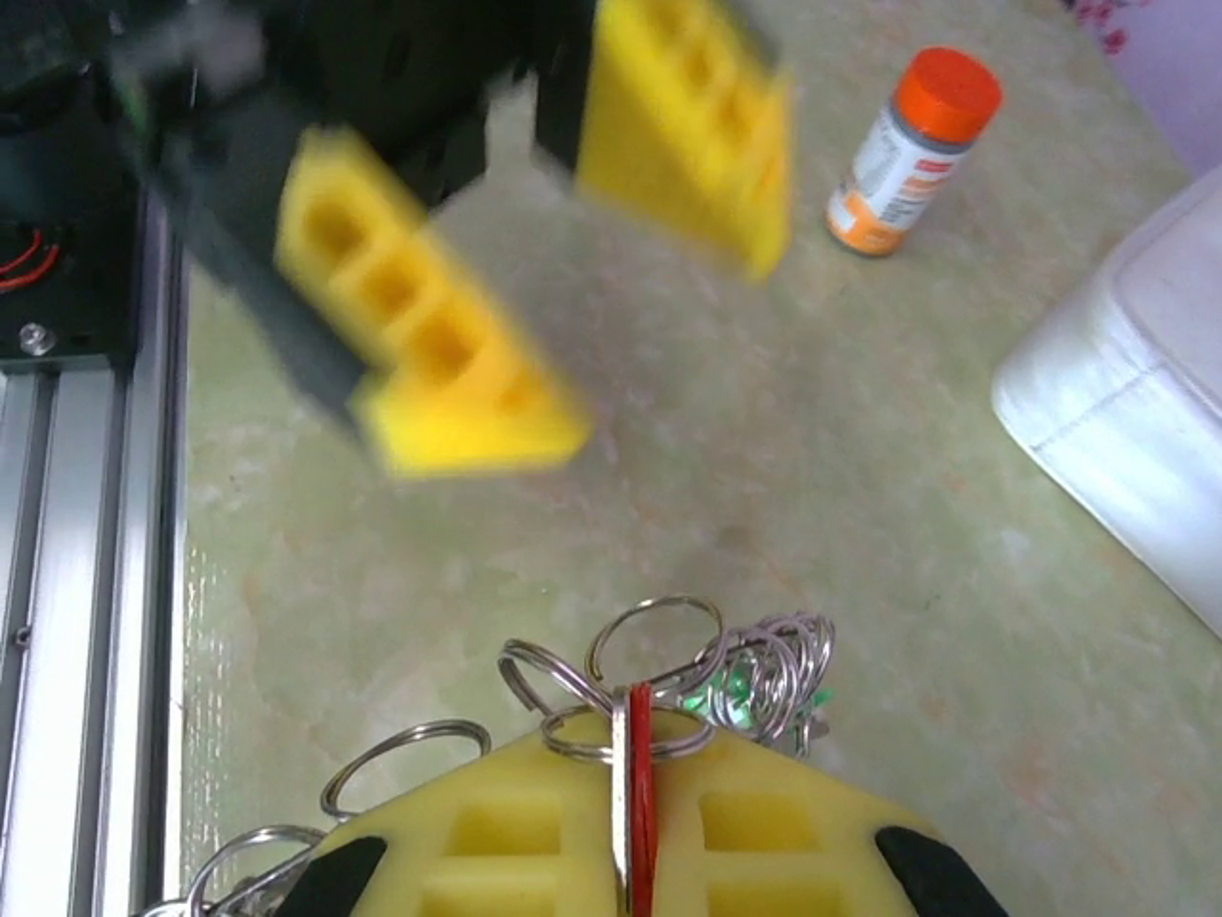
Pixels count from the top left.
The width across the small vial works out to 4.9 cm.
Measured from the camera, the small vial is 37.2 cm away.
